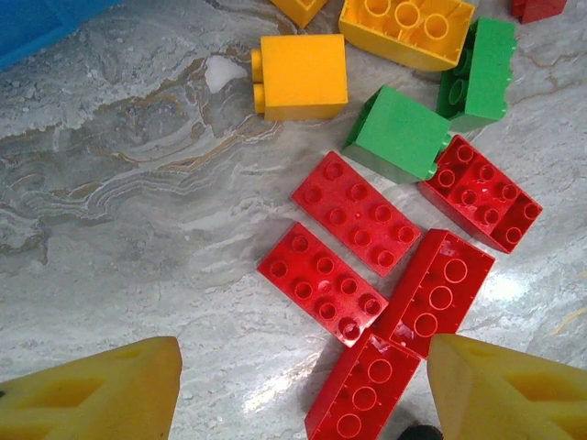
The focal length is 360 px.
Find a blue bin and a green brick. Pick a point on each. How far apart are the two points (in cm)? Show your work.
Blue bin: pixel (31, 23), depth ≈ 14.8 cm
Green brick: pixel (471, 98), depth ≈ 17.2 cm
Gap in the image plane ≈ 19.6 cm
Depth gap = 17.2 − 14.8 = 2.4 cm
Total distance = √(gap in the image plane² + depth gap²) = √(19.6² + 2.4²) = 19.7 cm
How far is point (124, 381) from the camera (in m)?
0.067
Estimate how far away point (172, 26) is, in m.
0.187
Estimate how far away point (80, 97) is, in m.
0.183
